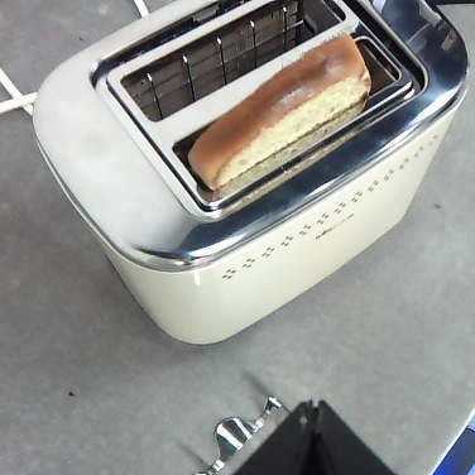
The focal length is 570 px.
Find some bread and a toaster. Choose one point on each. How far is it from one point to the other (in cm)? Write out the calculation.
Bread: pixel (318, 91), depth ≈ 29.4 cm
Toaster: pixel (209, 259), depth ≈ 30.1 cm
Gap in the image plane ≈ 10.3 cm
Depth gap = 30.1 - 29.4 = 0.7 cm
Distance = √(gap in the image plane² + depth gap²) = √(10.3² + 0.7²) = 10.3 cm
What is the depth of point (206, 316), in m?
0.387
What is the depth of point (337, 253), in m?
0.440
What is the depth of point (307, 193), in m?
0.315
